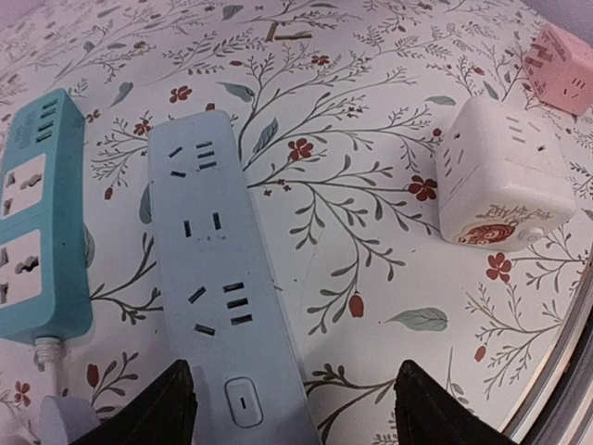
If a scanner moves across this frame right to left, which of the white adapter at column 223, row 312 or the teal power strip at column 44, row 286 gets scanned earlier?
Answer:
The white adapter.
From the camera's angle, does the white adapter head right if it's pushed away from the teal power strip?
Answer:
Yes.
